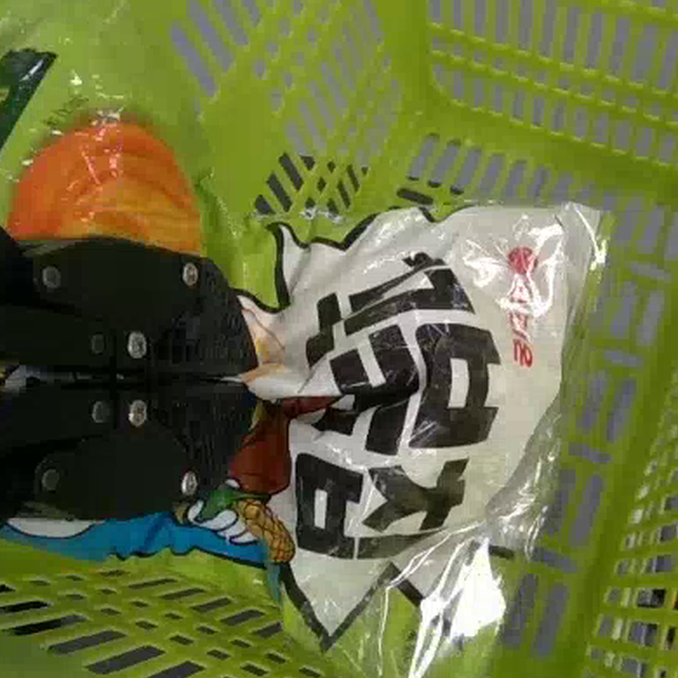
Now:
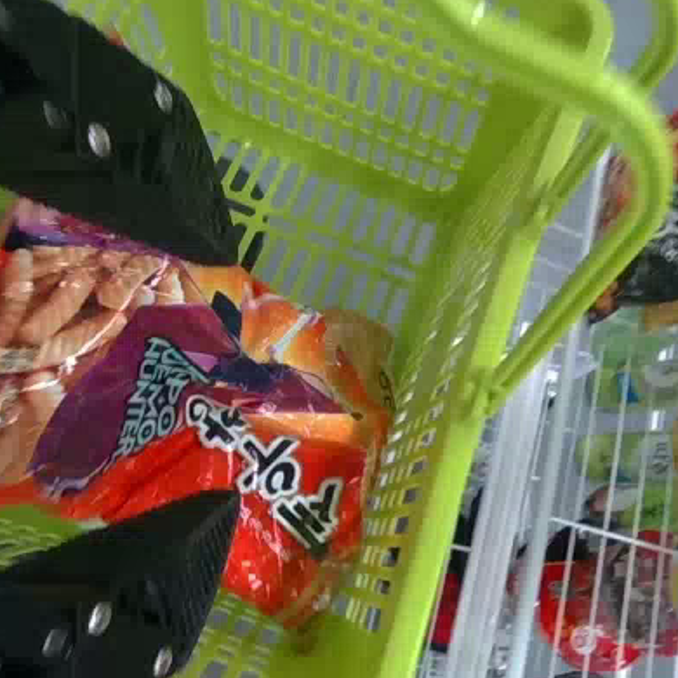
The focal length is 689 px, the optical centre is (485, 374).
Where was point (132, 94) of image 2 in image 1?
moved
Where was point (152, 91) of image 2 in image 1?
moved
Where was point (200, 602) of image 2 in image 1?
on the gripper
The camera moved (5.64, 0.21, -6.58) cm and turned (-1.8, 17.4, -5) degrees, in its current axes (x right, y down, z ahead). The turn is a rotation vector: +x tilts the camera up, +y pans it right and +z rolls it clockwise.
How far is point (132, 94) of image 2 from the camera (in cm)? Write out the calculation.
Match in image 1: it moved, so can't triangulate
Depth by eye: about 12.6 cm
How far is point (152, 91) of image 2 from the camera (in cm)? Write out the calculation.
Match in image 1: it moved, so can't triangulate
Depth by eye: about 13.1 cm
